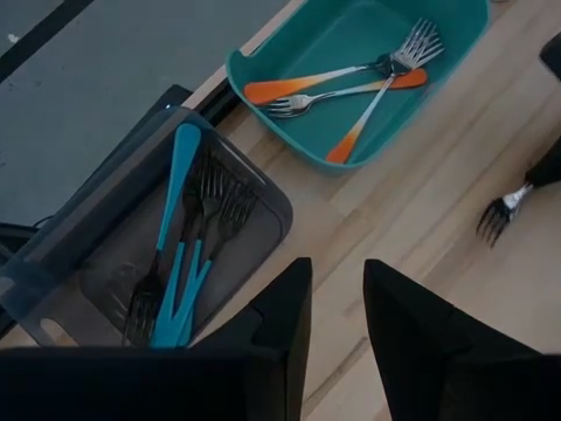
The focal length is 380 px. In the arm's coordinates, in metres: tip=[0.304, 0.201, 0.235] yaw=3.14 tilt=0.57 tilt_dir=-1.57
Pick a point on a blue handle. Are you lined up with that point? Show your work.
Blue handle: at (188, 132)
Spot straight below the gripper: (323, 294)
Gap right in the image ≈ -0.110 m
Gap up in the image ≈ 0.129 m
Image right, in the arm's axes = (cos(yaw), sin(yaw)) = (cos(3.14), sin(3.14)) = (-1.000, 0.002)
Image up, in the arm's axes = (-sin(yaw), cos(yaw)) = (-0.002, -1.000)
Move = gap right × image right + gap up × image up = -0.110 × (-1.000, 0.002) + 0.129 × (-0.002, -1.000) = (0.110, -0.129) m
Target = tip + move = (0.304, 0.201) + (0.110, -0.129) = (0.414, 0.072) m
Length of the move = √(0.110² + (-0.129)²) = 0.170 m
Lined up (within 0.02 m)? 0.170 ≥ 0.02, so no
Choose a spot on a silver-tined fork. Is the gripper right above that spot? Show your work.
Silver-tined fork: at (422, 47)
Spot straight below the gripper: (323, 294)
Gap right in the image ≈ 0.101 m
Gap up in the image ≈ 0.238 m
Image right, in the arm's axes = (cos(yaw), sin(yaw)) = (cos(3.14), sin(3.14)) = (-1.000, 0.002)
Image up, in the arm's axes = (-sin(yaw), cos(yaw)) = (-0.002, -1.000)
Move = gap right × image right + gap up × image up = 0.101 × (-1.000, 0.002) + 0.238 × (-0.002, -1.000) = (-0.101, -0.238) m
Target = tip + move = (0.304, 0.201) + (-0.101, -0.238) = (0.203, -0.037) m
Length of the move = √((-0.101)² + (-0.238)²) = 0.259 m
Lined up (within 0.02 m)? 0.259 ≥ 0.02, so no
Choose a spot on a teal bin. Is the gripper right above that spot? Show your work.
Teal bin: at (337, 33)
Spot straight below the gripper: (323, 294)
Gap right in the image ≈ 0.017 m
Gap up in the image ≈ 0.259 m
Image right, in the arm's axes = (cos(yaw), sin(yaw)) = (cos(3.14), sin(3.14)) = (-1.000, 0.002)
Image up, in the arm's axes = (-sin(yaw), cos(yaw)) = (-0.002, -1.000)
Move = gap right × image right + gap up × image up = 0.017 × (-1.000, 0.002) + 0.259 × (-0.002, -1.000) = (-0.018, -0.259) m
Target = tip + move = (0.304, 0.201) + (-0.018, -0.259) = (0.286, -0.058) m
Length of the move = √((-0.018)² + (-0.259)²) = 0.260 m
Lined up (within 0.02 m)? 0.260 ≥ 0.02, so no
